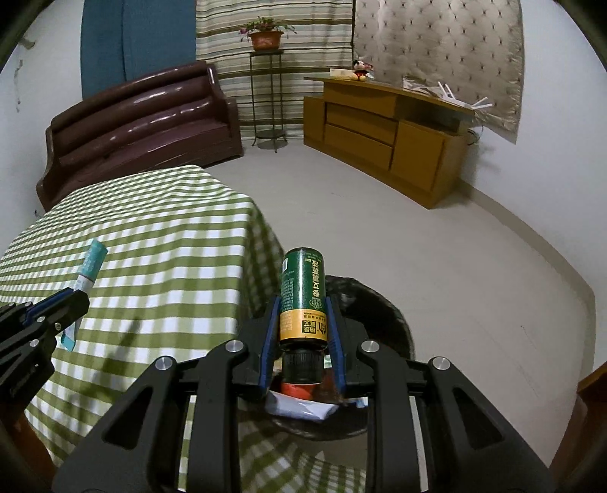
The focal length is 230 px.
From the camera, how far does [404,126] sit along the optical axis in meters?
1.166

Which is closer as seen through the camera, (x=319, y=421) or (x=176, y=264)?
(x=176, y=264)

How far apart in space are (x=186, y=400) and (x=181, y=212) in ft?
0.889

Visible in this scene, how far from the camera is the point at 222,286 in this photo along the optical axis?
0.642ft

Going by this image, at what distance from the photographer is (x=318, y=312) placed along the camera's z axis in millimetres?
109

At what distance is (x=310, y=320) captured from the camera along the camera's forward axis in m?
0.105

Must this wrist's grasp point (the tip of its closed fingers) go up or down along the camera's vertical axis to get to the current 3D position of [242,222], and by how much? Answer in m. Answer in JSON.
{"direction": "up", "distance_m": 0.064}

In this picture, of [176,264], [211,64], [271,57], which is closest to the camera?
[176,264]

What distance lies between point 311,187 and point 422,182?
71.4cm

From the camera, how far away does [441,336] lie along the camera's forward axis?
2.400ft

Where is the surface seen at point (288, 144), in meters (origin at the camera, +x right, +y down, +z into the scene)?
(-0.155, -0.979, 2.124)

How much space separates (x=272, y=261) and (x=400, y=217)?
109.4cm

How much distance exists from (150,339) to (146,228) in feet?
0.539

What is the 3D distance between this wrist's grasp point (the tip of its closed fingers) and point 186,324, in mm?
106

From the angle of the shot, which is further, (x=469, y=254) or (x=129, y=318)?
(x=469, y=254)

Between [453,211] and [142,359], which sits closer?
[142,359]

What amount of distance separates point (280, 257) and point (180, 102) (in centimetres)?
222.3

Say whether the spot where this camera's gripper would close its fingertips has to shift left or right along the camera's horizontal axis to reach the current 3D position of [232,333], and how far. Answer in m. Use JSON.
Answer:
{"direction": "left", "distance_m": 0.056}

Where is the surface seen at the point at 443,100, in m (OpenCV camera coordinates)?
(0.868, -0.902, 1.055)

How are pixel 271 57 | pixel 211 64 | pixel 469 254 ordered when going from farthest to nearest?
pixel 211 64 > pixel 271 57 > pixel 469 254

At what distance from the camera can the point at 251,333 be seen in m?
0.087

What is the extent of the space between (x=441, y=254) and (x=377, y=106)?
0.962 m

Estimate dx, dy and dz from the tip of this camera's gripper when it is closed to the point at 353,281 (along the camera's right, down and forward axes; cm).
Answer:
(6.8, 1.5, 19.7)

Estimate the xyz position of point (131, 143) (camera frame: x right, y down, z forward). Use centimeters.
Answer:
(-151.4, -89.0, 148.7)

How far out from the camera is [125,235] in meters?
0.251

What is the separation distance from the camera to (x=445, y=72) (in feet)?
3.562

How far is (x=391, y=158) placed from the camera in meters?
1.381
